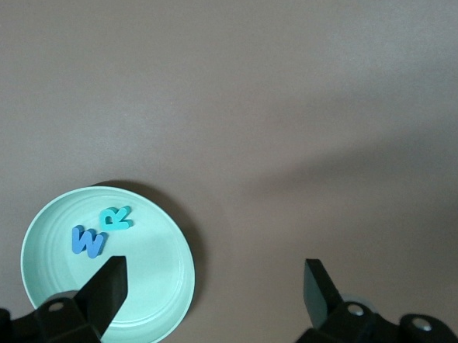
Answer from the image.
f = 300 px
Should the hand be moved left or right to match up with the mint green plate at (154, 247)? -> left
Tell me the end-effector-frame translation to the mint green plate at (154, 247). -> 85 mm to the left, then 57 mm down, then 183 mm forward
